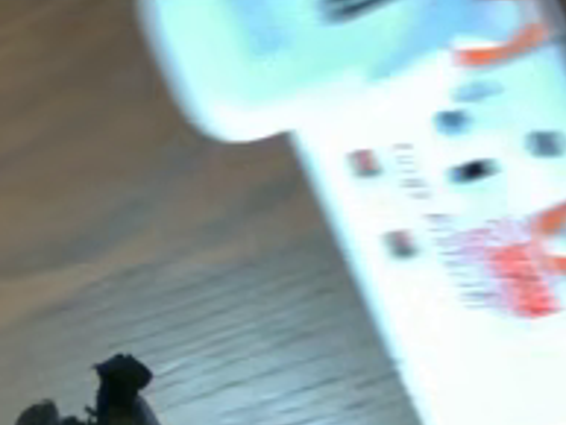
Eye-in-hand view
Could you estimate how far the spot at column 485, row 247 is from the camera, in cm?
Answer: 25.1cm
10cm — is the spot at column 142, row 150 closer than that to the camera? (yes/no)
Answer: no
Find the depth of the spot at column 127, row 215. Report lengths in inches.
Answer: 11.2in
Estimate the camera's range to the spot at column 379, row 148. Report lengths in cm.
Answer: 24.8cm
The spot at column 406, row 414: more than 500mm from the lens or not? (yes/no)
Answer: no
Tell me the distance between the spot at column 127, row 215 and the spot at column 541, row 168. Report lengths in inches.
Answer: 4.5in
